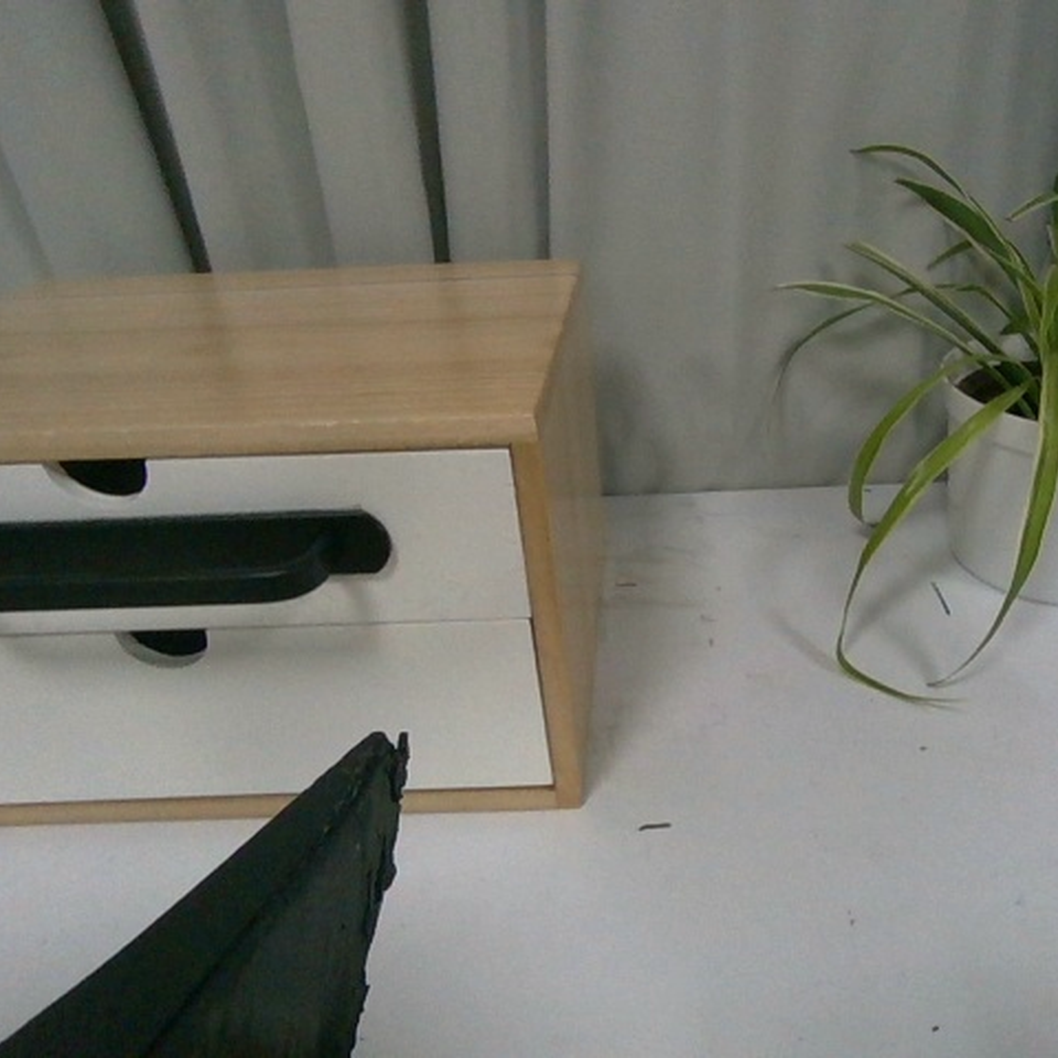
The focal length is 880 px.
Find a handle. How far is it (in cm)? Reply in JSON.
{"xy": [197, 560], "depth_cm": 33.2}
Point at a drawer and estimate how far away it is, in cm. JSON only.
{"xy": [56, 717], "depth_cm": 40.7}
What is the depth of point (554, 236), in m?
0.601
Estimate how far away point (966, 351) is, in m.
0.569
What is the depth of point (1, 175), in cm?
56.8
